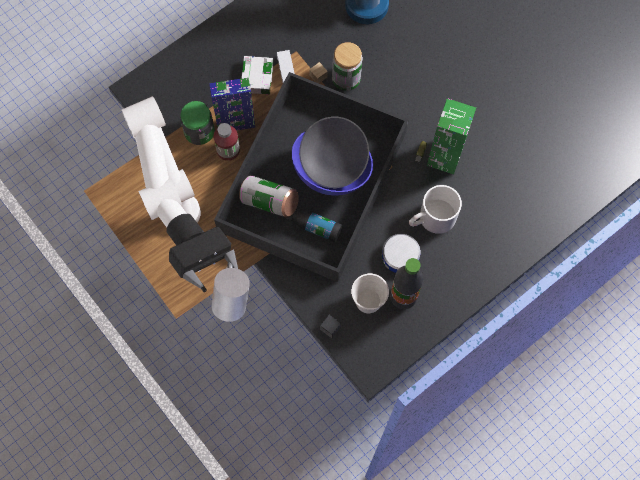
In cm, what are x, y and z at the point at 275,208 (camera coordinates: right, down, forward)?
(-9.8, -6.9, 230.2)

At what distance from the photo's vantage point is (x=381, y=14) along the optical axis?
2524mm

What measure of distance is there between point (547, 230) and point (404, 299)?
39.3cm

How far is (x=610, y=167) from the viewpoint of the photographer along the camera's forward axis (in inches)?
95.68

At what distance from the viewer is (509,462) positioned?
10.287 ft

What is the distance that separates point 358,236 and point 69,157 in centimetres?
144.7

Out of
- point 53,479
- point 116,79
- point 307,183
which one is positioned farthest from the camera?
point 116,79

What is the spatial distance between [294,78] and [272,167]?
0.699 feet

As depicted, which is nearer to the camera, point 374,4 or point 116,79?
point 374,4

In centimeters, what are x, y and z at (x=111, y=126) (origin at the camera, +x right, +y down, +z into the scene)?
(-69.6, -37.9, 348.7)

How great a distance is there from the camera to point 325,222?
233.3cm

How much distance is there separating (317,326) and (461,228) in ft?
1.314

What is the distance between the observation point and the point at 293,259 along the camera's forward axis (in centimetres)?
232.0

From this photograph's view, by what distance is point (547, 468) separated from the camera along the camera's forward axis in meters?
3.130

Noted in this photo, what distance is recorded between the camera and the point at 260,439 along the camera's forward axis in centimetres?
315.3

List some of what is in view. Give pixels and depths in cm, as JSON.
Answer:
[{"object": "block", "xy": [330, 326], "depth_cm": 226.8}]

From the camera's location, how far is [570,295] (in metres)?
2.600

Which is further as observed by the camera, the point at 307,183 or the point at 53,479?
the point at 53,479
